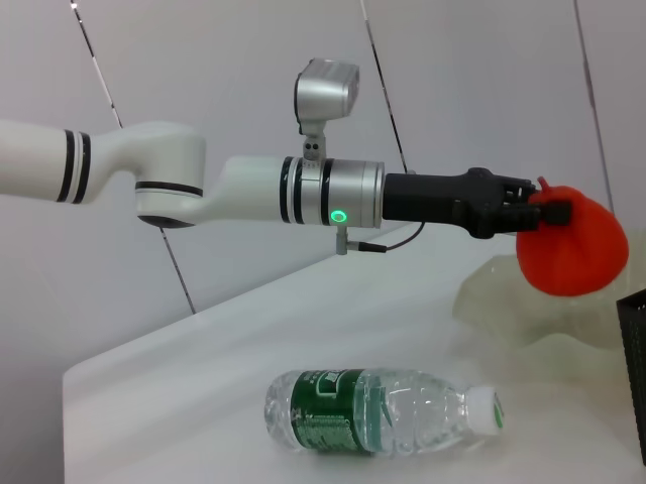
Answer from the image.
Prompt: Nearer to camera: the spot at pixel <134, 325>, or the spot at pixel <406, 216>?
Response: the spot at pixel <406, 216>

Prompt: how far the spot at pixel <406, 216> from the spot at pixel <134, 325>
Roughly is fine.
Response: 54 centimeters

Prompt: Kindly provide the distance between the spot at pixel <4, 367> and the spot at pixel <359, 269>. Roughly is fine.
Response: 51 centimeters

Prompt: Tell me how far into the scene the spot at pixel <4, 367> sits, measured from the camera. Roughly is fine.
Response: 84 centimeters

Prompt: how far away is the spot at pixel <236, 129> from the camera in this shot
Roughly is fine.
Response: 90 centimeters

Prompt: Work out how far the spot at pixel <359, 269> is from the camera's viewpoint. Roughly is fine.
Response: 88 centimeters

